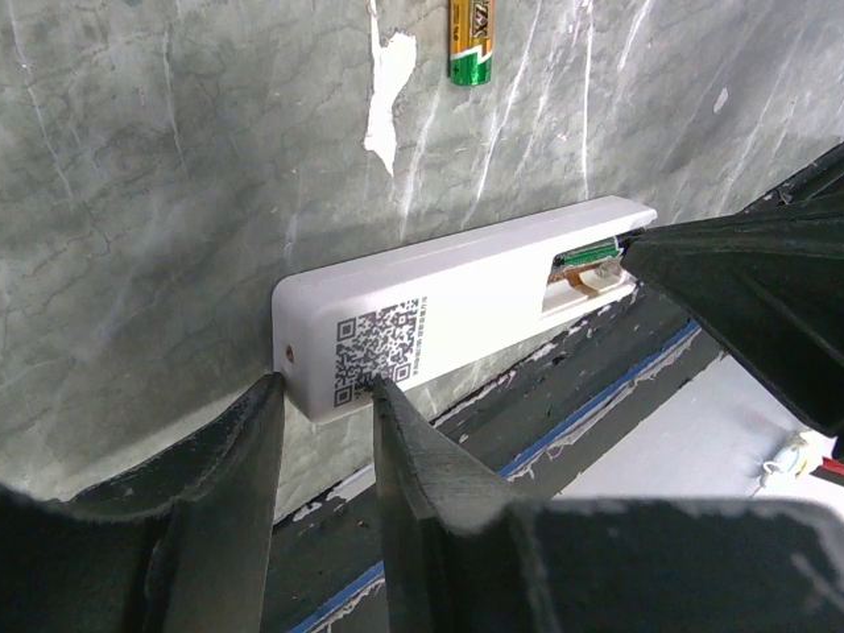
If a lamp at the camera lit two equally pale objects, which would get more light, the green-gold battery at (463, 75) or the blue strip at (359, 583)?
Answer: the green-gold battery
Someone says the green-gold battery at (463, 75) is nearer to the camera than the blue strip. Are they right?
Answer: yes
